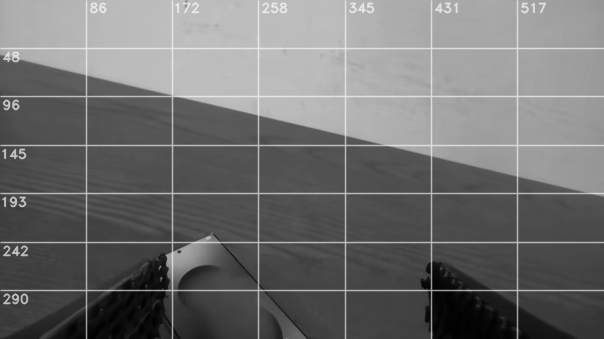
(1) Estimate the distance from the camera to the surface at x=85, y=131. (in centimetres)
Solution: 40.9 cm
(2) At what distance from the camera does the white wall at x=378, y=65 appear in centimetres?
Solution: 56.3 cm
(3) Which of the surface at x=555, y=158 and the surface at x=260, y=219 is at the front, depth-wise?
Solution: the surface at x=260, y=219
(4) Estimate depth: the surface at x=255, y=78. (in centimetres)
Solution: 56.9 cm
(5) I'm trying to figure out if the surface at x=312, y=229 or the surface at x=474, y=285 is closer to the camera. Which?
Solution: the surface at x=474, y=285
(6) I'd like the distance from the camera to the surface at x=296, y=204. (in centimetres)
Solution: 39.9 cm
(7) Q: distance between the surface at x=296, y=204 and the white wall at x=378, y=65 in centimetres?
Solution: 32.3 cm
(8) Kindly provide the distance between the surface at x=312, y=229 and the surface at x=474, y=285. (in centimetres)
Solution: 29.3 cm
